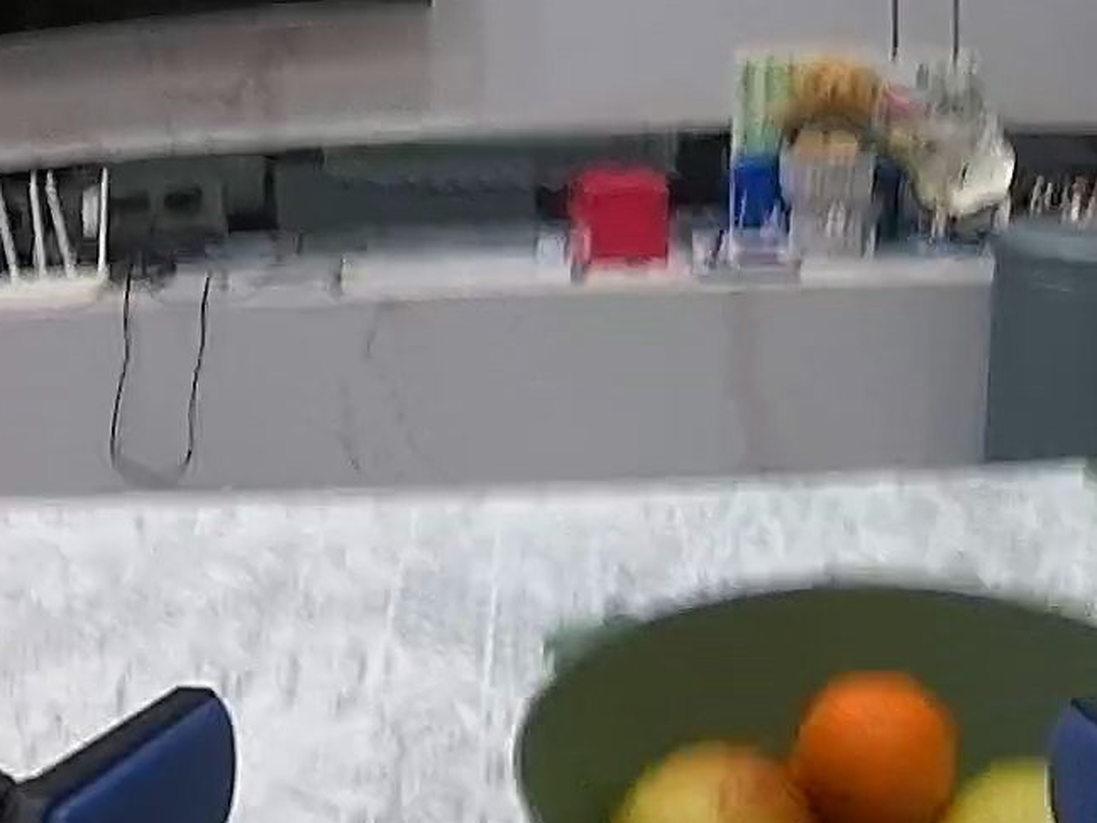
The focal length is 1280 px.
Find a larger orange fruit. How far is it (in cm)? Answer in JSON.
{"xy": [877, 740], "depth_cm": 33.6}
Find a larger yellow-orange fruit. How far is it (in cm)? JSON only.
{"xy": [708, 801], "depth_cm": 33.9}
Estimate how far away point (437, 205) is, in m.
2.00
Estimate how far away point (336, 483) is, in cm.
178.7
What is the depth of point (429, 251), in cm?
195.5
